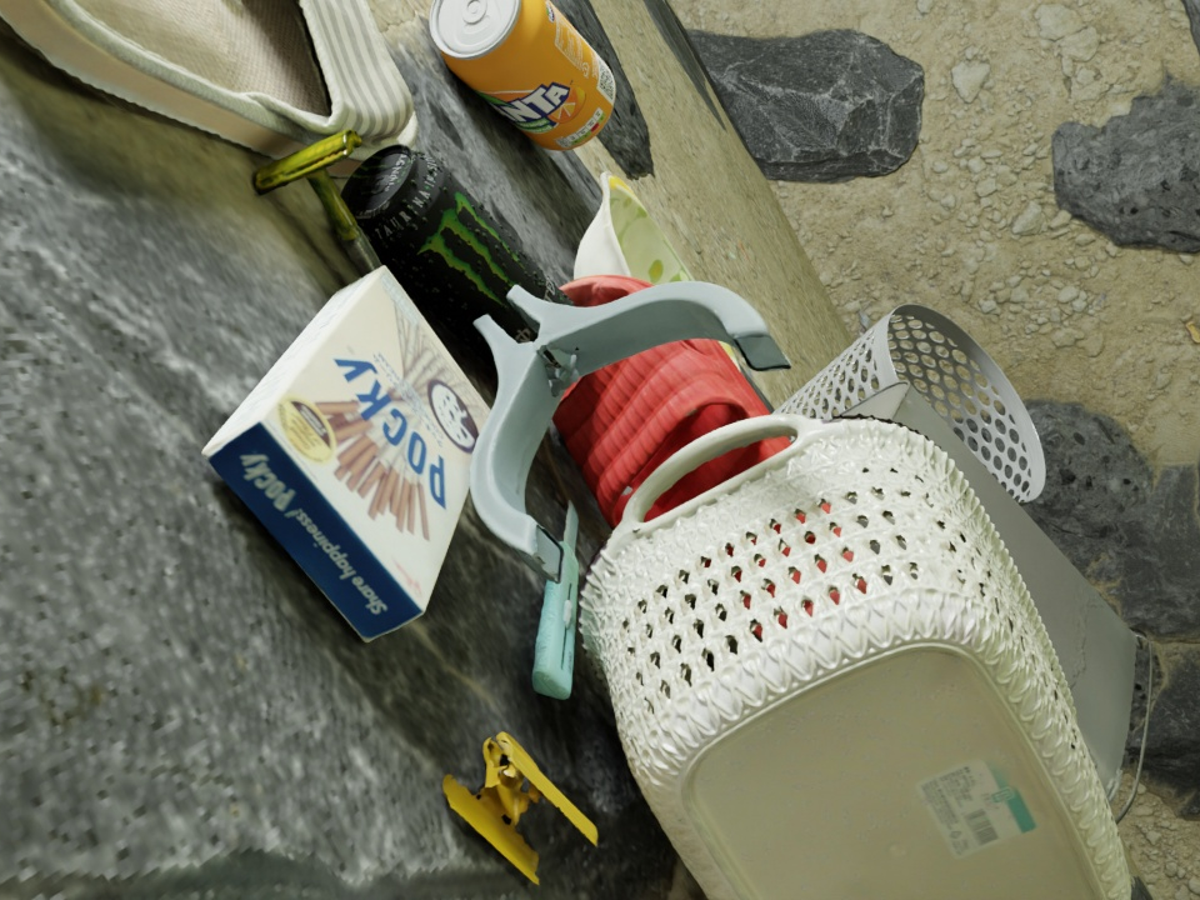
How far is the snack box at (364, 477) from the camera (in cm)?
41.7
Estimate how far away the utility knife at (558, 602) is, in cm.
51.5
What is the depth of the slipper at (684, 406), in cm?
57.6
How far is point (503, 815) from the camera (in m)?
0.37
